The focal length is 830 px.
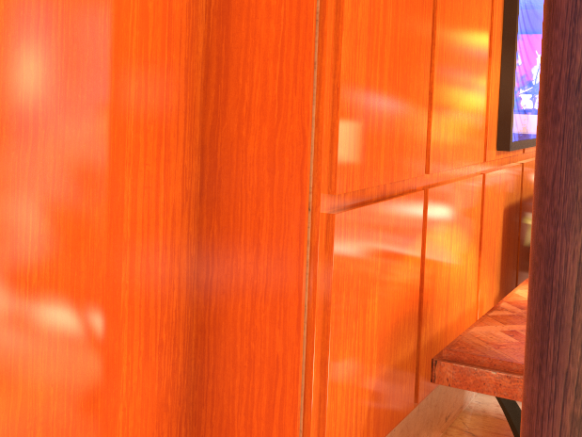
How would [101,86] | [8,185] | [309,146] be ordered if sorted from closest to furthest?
1. [8,185]
2. [101,86]
3. [309,146]

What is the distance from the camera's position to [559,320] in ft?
0.75

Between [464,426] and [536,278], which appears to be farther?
[464,426]

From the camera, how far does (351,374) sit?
240 centimetres

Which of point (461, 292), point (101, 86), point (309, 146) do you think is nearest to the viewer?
point (101, 86)

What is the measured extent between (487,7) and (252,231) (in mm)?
1745

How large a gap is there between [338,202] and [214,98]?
1.42ft

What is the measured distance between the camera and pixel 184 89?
2.16 meters

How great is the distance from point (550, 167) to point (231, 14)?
2.02 metres

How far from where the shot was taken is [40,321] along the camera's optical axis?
5.81ft

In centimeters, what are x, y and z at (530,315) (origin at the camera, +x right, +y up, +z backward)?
(7, -3, -24)

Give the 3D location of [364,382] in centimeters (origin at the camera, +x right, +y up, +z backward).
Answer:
(21, -47, -250)

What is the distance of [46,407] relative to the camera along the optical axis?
182 centimetres

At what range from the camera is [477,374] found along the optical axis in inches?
98.7

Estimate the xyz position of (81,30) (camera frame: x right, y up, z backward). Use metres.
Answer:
(-0.46, 0.41, -1.77)

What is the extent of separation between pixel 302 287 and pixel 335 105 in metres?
0.48

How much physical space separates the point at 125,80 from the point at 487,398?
2.64 metres

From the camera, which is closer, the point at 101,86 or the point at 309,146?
the point at 101,86

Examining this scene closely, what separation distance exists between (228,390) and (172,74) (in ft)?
2.83

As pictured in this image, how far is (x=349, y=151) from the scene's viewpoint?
2.23m

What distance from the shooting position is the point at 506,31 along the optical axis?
366 centimetres

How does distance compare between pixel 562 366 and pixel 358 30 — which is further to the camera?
pixel 358 30

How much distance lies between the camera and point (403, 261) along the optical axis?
2729 mm
